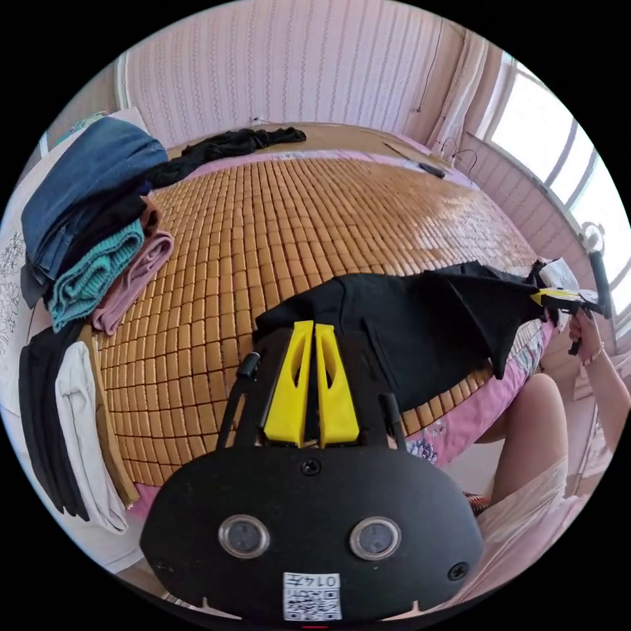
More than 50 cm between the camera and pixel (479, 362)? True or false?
false
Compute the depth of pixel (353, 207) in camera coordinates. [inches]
16.4
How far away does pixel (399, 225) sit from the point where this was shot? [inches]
16.1
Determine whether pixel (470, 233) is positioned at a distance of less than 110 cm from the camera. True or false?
true
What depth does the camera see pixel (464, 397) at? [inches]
9.7
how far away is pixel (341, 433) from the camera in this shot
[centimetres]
6.1
